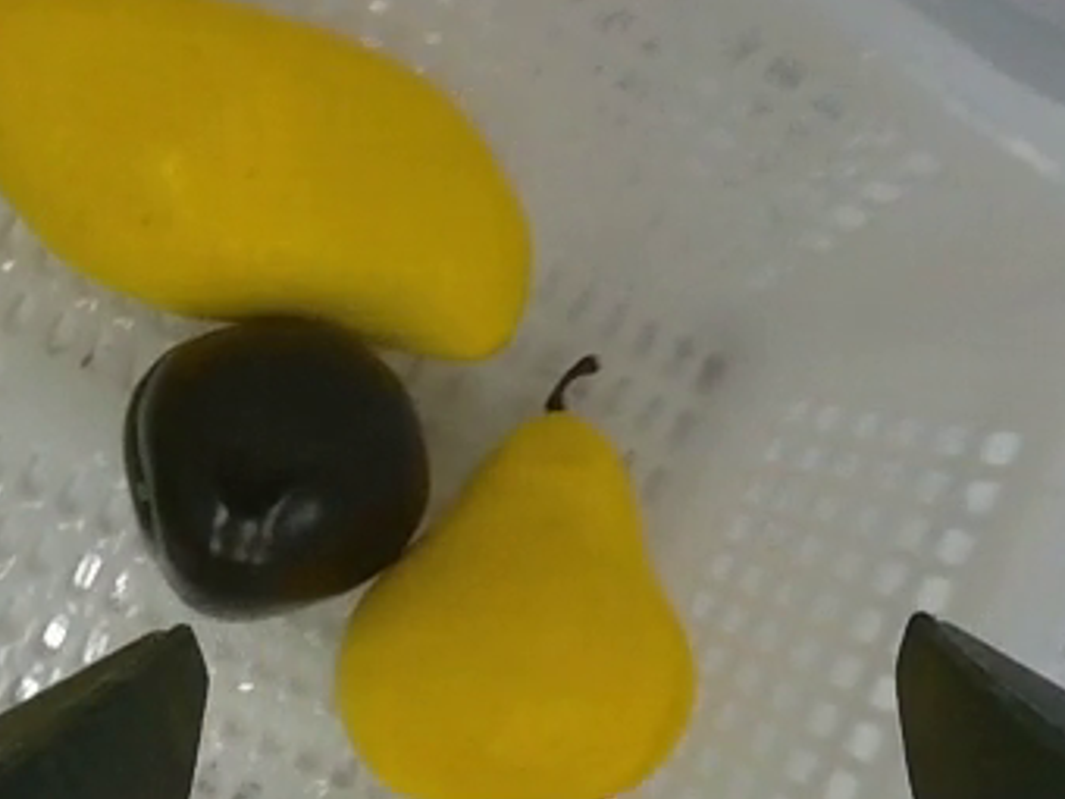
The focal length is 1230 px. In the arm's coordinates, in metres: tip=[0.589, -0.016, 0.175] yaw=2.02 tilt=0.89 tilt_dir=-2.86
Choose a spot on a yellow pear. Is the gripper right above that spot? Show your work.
Yellow pear: pixel (515, 650)
Going straight down, the gripper lands at: (455, 585)
Error right in the image ≈ 0.011 m
Error up in the image ≈ -0.013 m
Image right, in the arm's axes = (cos(yaw), sin(yaw)) = (cos(2.02), sin(2.02)) = (-0.434, 0.901)
Image up, in the arm's axes = (-sin(yaw), cos(yaw)) = (-0.901, -0.434)
Move = error right × image right + error up × image up = 0.011 × (-0.434, 0.901) + (-0.013) × (-0.901, -0.434) = (0.007, 0.016) m
Goal = tip + move = (0.589, -0.016) + (0.007, 0.016) = (0.596, 0.000) m
Distance to move = √(0.007² + 0.016²) = 0.017 m
Lined up (within 0.02 m)? 0.017 < 0.02, so yes
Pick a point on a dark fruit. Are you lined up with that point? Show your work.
Dark fruit: pixel (277, 462)
Going straight down, the gripper lands at: (455, 585)
Error right in the image ≈ -0.035 m
Error up in the image ≈ 0.025 m
Image right, in the arm's axes = (cos(yaw), sin(yaw)) = (cos(2.02), sin(2.02)) = (-0.434, 0.901)
Image up, in the arm's axes = (-sin(yaw), cos(yaw)) = (-0.901, -0.434)
Move = error right × image right + error up × image up = -0.035 × (-0.434, 0.901) + 0.025 × (-0.901, -0.434) = (-0.007, -0.042) m
Goal = tip + move = (0.589, -0.016) + (-0.007, -0.042) = (0.582, -0.058) m
Distance to move = √((-0.007)² + (-0.042)²) = 0.043 m
Lined up (within 0.02 m)? 0.043 ≥ 0.02, so no
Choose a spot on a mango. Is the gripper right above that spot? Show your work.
Mango: pixel (242, 164)
Going straight down, the gripper lands at: (455, 585)
Error right in the image ≈ -0.041 m
Error up in the image ≈ 0.082 m
Image right, in the arm's axes = (cos(yaw), sin(yaw)) = (cos(2.02), sin(2.02)) = (-0.434, 0.901)
Image up, in the arm's axes = (-sin(yaw), cos(yaw)) = (-0.901, -0.434)
Move = error right × image right + error up × image up = -0.041 × (-0.434, 0.901) + 0.082 × (-0.901, -0.434) = (-0.056, -0.073) m
Goal = tip + move = (0.589, -0.016) + (-0.056, -0.073) = (0.533, -0.089) m
Distance to move = √((-0.056)² + (-0.073)²) = 0.092 m
Lined up (within 0.02 m)? 0.092 ≥ 0.02, so no
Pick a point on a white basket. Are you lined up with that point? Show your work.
White basket: pixel (916, 368)
Going straight down, the gripper lands at: (455, 585)
Error right in the image ≈ 0.102 m
Error up in the image ≈ 0.045 m
Image right, in the arm's axes = (cos(yaw), sin(yaw)) = (cos(2.02), sin(2.02)) = (-0.434, 0.901)
Image up, in the arm's axes = (-sin(yaw), cos(yaw)) = (-0.901, -0.434)
Move = error right × image right + error up × image up = 0.102 × (-0.434, 0.901) + 0.045 × (-0.901, -0.434) = (-0.085, 0.072) m
Goal = tip + move = (0.589, -0.016) + (-0.085, 0.072) = (0.504, 0.056) m
Distance to move = √((-0.085)² + 0.072²) = 0.111 m
Lined up (within 0.02 m)? 0.111 ≥ 0.02, so no
